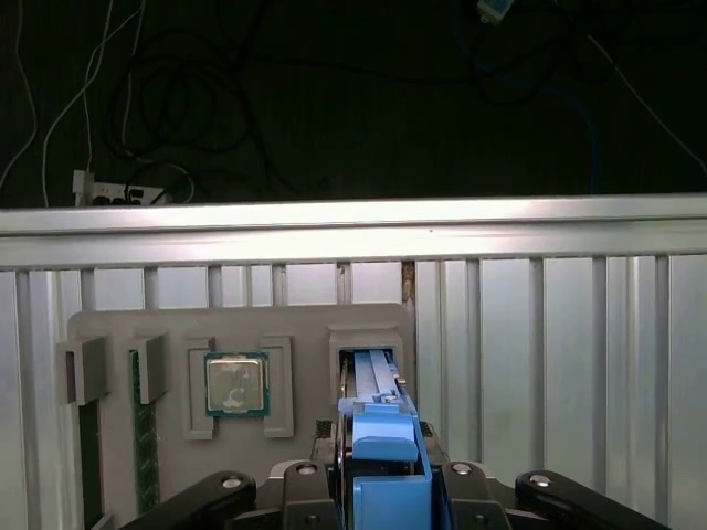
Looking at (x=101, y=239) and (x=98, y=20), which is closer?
(x=101, y=239)

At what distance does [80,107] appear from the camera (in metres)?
1.094

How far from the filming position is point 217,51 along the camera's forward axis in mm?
1088

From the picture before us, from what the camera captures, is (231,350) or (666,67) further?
(666,67)

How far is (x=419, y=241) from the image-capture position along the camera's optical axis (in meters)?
0.271

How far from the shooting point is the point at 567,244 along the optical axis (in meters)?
0.271

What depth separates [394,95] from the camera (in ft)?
3.600

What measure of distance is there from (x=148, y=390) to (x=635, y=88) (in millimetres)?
1318

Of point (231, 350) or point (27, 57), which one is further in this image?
point (27, 57)

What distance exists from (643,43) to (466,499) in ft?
4.536

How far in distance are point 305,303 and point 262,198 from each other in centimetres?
87.6

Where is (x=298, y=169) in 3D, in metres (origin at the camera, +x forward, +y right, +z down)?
(1.099, -0.137, -0.255)

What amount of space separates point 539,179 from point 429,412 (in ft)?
3.276

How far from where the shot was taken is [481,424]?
0.274m

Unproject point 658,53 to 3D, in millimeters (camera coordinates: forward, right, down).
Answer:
(1102, 779, -555)

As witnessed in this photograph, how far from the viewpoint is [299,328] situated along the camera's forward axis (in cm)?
26.1

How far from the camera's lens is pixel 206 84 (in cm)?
109.1

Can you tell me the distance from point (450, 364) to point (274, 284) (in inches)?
4.76

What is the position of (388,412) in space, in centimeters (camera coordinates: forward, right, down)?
(13.8, 1.1, 4.5)

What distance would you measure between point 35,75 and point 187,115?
39.9 centimetres

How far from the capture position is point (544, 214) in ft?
0.883
